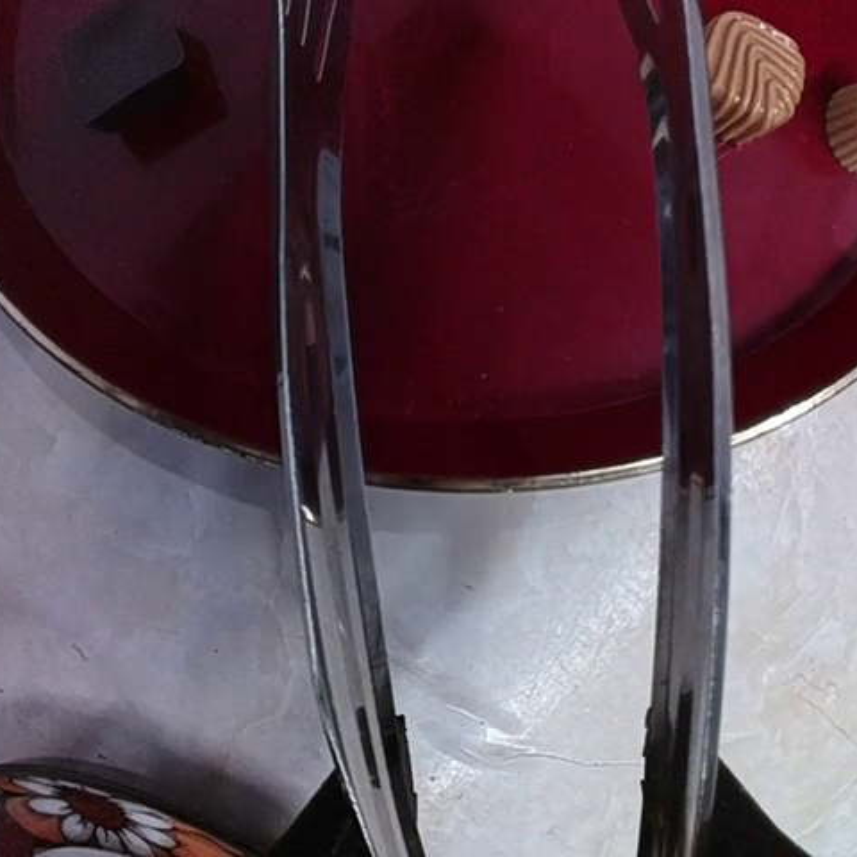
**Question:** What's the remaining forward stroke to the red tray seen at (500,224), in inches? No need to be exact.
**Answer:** The fingertips would come level with the red tray seen at (500,224) after a forward move of 3 in.

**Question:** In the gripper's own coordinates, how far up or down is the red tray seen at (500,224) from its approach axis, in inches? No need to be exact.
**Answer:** The up/down offset of the red tray seen at (500,224) from the tool axis, in the tool frame, is 3 in up.

